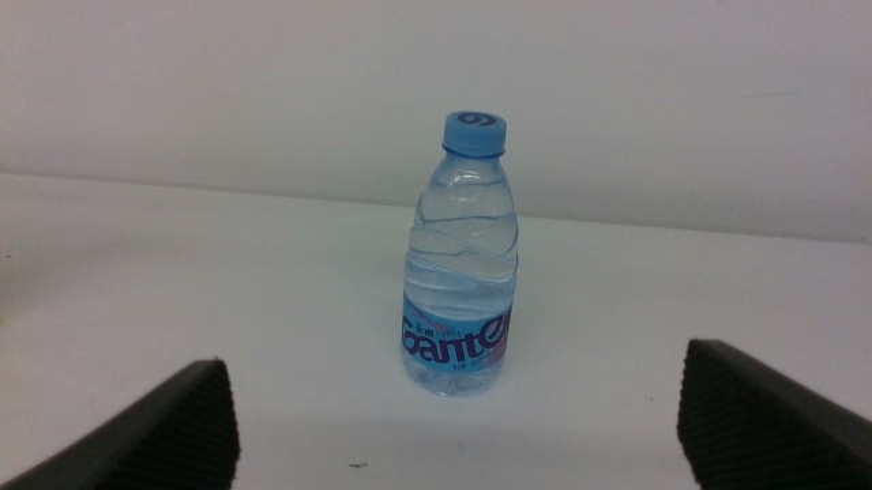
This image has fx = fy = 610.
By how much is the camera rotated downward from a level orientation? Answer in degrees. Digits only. 29
